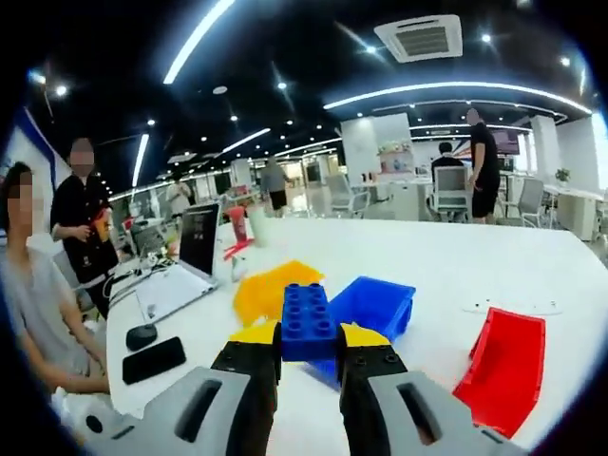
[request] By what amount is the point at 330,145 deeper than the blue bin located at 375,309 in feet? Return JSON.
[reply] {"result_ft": 15}
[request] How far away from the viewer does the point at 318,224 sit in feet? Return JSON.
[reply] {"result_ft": 3}
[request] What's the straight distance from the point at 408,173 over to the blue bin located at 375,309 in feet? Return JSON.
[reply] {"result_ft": 12}
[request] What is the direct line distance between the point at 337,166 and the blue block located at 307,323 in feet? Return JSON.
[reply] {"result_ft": 17}
